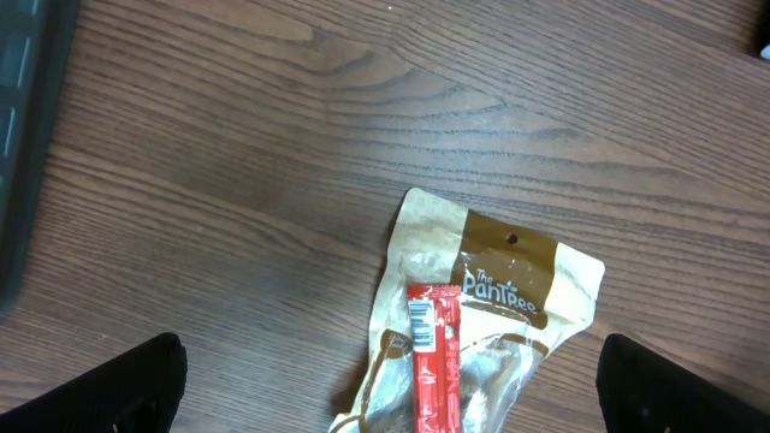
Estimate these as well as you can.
Compared with the jaws, the beige packet is off to the right.
Compared with the jaws, the red wrapper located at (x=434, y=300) is off to the right.
Ignoring sideways offset, the red wrapper is ahead of the fingertips along the tool axis by 5.0 inches.
